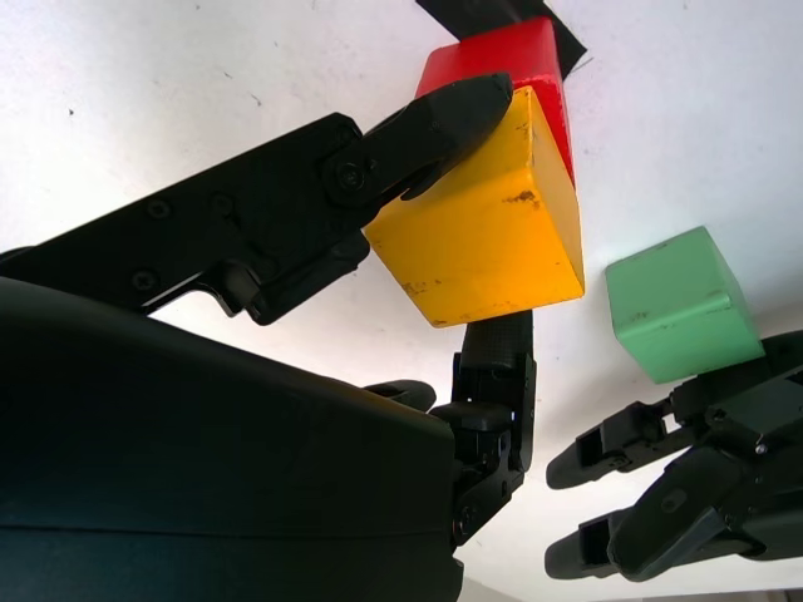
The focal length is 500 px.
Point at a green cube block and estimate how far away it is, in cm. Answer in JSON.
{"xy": [678, 307], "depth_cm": 21.3}
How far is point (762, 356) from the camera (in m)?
0.22
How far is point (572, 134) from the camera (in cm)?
21.0
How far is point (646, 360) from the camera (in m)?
0.24
